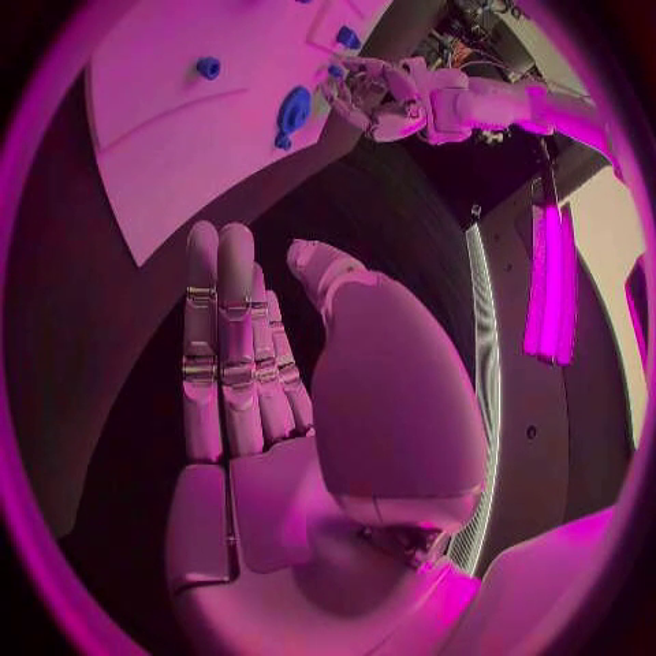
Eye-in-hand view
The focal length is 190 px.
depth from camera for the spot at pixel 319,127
296 mm
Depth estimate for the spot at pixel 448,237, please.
1917 mm
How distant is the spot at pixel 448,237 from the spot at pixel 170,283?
2645 mm
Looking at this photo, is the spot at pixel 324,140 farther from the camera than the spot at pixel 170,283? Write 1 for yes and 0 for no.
1
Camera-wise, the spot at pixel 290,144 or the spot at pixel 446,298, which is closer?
the spot at pixel 290,144
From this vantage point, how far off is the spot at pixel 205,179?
156 mm
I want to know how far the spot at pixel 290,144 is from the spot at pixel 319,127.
134 mm
